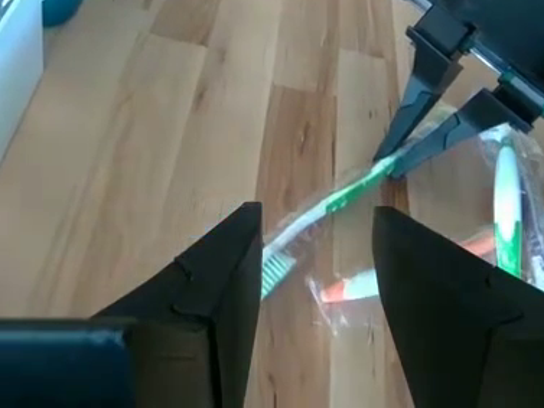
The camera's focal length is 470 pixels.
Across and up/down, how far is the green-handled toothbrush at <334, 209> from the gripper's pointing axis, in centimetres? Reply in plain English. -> Aligning the claw with the green-handled toothbrush at <334, 209> in the tool frame takes 2.1 cm to the right and 6.2 cm down.
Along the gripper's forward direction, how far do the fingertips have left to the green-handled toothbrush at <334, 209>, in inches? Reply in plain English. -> The gripper's remaining advance to be level with the green-handled toothbrush at <334, 209> is 5.3 in.
